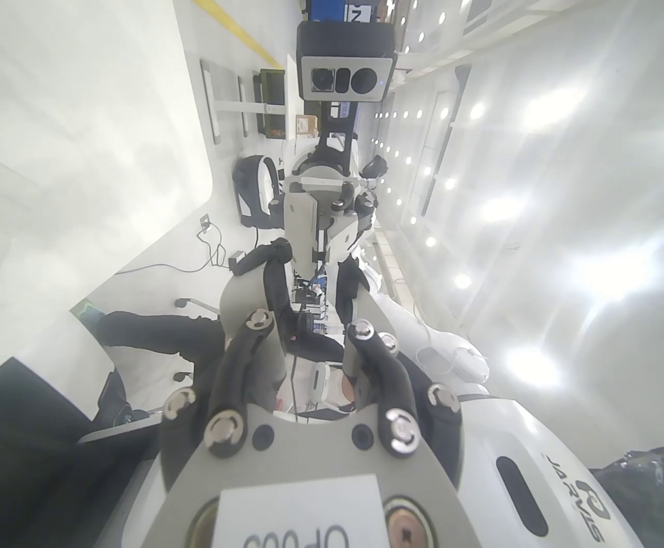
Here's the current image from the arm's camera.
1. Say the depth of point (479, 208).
Around 415.0 centimeters
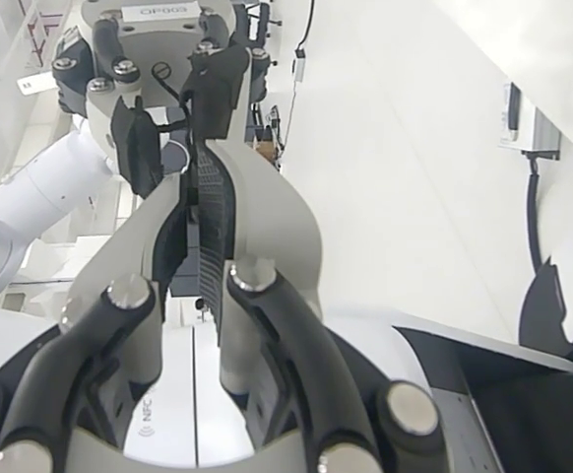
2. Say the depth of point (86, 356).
Around 7.2 centimeters
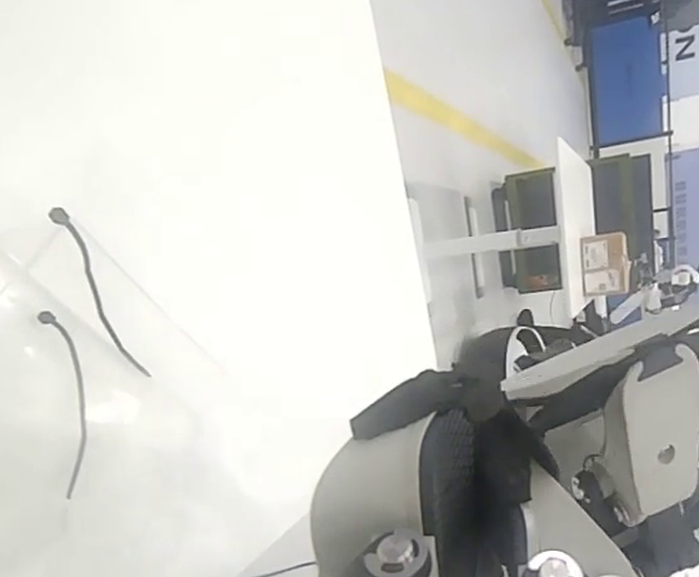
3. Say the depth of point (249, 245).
Around 40.7 centimeters
